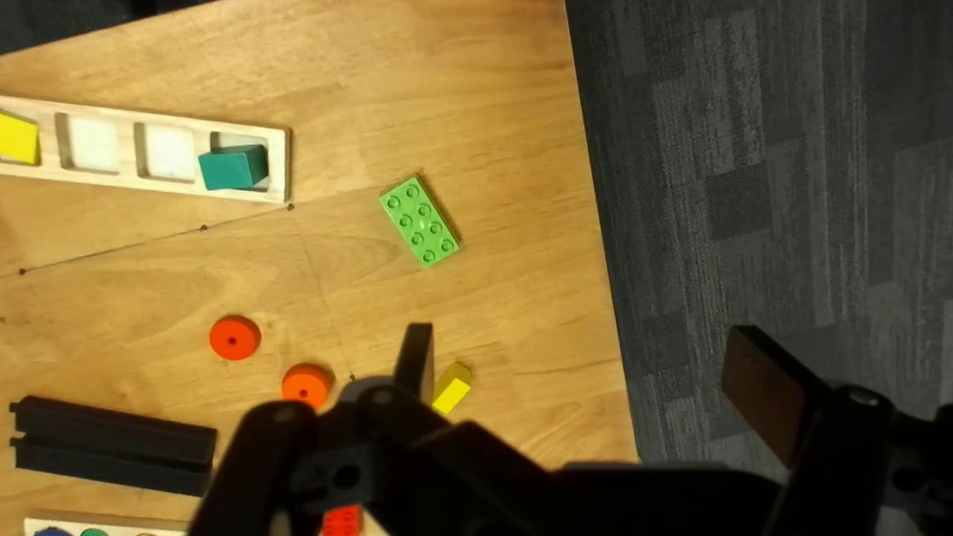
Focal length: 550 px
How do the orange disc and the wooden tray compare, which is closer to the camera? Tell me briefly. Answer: The wooden tray.
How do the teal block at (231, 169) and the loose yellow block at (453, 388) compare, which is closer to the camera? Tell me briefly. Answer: The teal block.
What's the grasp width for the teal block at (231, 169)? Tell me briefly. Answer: 2.9 centimeters
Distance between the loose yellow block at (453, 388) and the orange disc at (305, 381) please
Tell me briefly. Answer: roughly 12.0 centimeters
